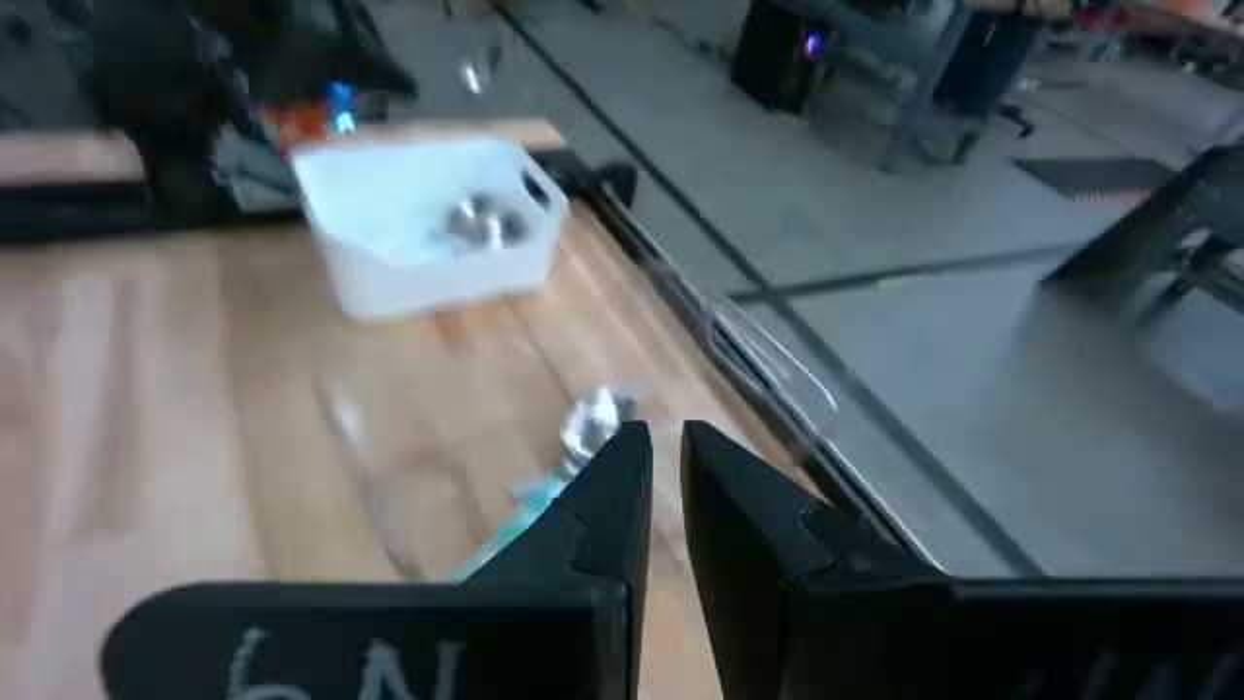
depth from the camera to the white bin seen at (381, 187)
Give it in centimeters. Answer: 56.3 centimeters
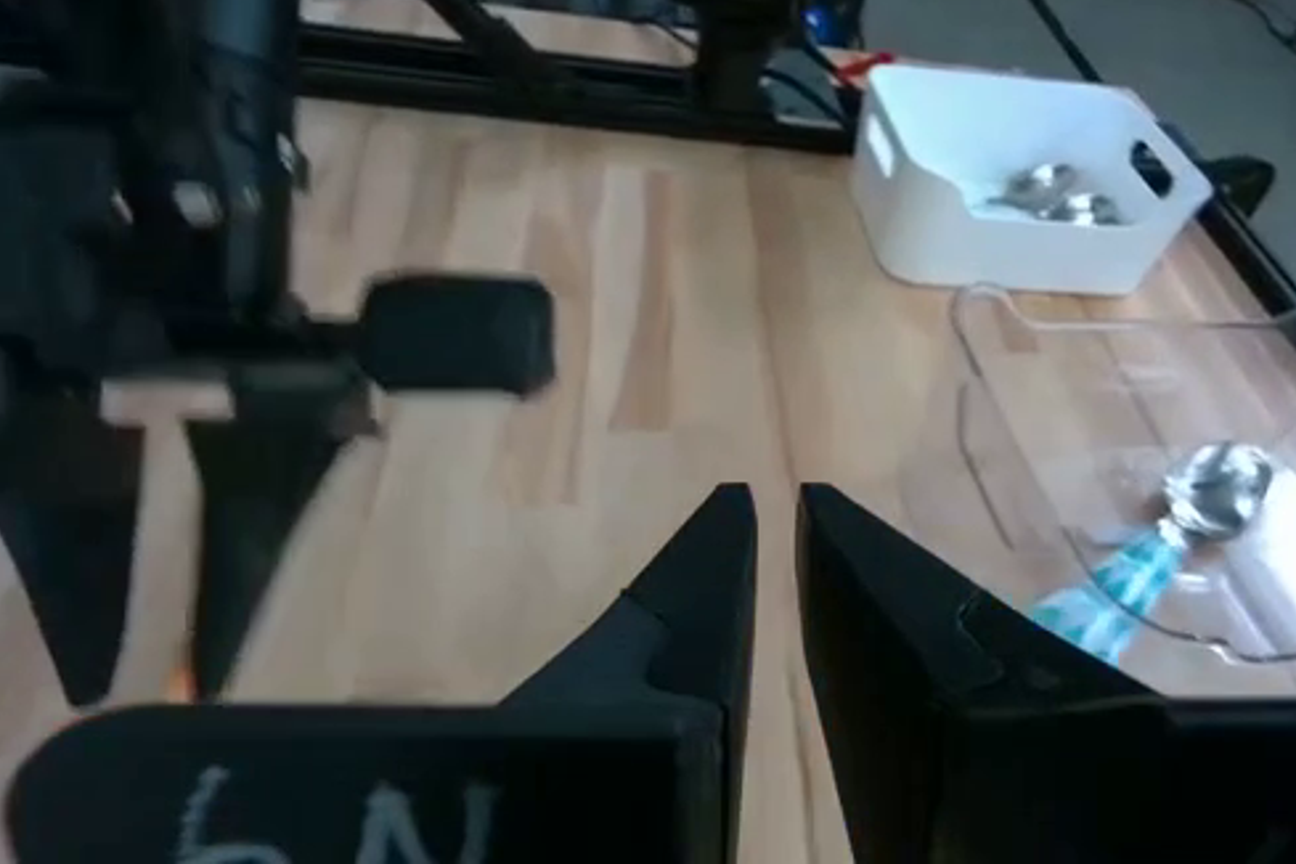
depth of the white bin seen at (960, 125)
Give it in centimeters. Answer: 60.5 centimeters
